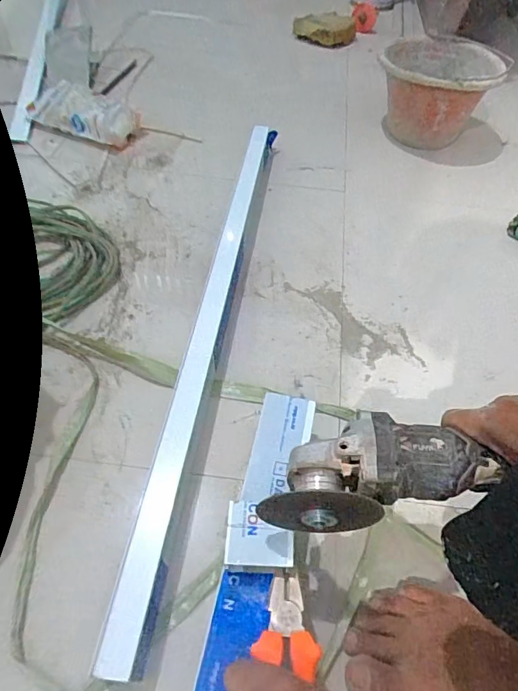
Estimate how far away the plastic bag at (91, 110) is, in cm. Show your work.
Endpoints: (38, 98), (135, 130)
True size ≈ 21.5 cm
Apparent size = √((135 − 38)² + (130 − 98)²) = 102 px
Focal length ≈ 450 px
Distance = focal length × true size / apparent size = 450 × 21.5 / 102 = 94.9 cm
